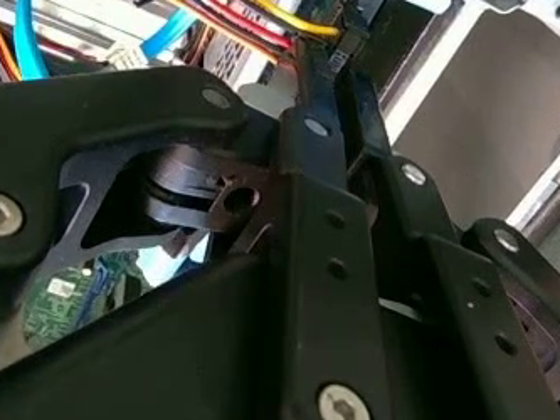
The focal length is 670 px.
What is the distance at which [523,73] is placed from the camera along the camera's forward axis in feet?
0.733

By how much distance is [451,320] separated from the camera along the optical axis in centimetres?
8.8

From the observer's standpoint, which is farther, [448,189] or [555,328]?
[448,189]

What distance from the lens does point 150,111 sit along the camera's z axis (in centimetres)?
9.8

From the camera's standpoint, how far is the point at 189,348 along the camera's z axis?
2.92 inches

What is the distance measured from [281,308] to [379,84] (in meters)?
0.105

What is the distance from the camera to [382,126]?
5.34 inches

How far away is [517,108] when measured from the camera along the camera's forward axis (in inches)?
8.72

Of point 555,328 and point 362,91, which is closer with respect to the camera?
point 555,328

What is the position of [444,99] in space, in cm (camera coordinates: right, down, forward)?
(6.8, -4.5, 27.1)

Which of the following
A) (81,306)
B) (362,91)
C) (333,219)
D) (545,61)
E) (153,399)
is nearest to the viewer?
(153,399)

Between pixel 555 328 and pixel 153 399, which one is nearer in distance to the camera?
pixel 153 399

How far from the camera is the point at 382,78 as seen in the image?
16.8 centimetres

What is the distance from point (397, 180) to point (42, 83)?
2.45 inches

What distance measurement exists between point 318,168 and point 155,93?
0.096 ft

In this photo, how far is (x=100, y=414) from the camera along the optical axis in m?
0.064

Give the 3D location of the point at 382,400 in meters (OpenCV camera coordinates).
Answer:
(0.010, 0.019, 0.071)

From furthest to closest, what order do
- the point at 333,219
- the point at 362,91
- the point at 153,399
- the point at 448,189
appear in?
the point at 448,189 → the point at 362,91 → the point at 333,219 → the point at 153,399

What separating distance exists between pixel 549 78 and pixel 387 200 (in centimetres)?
12.2

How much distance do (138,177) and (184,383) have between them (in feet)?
0.155

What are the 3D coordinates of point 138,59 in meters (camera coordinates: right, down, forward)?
(-0.056, -0.059, 0.257)

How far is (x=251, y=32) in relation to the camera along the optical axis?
0.147 metres

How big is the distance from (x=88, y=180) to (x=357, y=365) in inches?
1.75
